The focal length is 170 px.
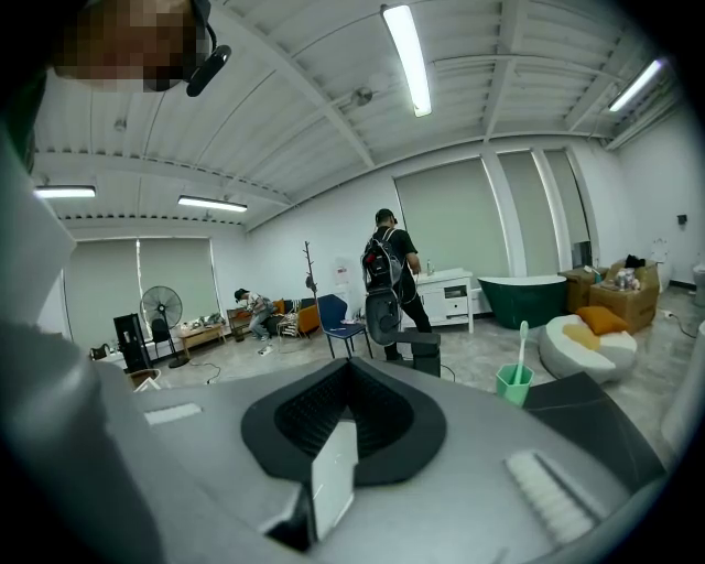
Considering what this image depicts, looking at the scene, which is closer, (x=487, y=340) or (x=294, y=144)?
(x=487, y=340)

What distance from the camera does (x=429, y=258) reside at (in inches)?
98.69

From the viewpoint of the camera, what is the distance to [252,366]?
1949 millimetres

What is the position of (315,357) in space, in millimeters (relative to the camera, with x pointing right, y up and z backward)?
(-441, -1096, -2081)

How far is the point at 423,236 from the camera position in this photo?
2.51 meters

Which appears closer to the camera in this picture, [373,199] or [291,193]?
[373,199]

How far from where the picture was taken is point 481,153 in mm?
1865

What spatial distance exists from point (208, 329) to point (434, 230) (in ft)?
14.69

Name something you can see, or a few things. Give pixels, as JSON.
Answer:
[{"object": "toothbrush", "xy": [522, 346]}]

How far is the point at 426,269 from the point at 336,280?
4.947 feet

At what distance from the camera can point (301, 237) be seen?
3383 mm

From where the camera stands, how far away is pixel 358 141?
1.79 m

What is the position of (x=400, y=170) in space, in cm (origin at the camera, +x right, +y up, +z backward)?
(87.0, 177.1, -246.5)

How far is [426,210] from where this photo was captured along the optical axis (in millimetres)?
2432

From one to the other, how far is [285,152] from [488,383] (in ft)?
11.01

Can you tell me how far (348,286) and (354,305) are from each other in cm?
34.8

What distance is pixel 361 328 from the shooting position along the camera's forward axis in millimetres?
1766

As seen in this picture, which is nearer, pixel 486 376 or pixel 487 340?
pixel 486 376
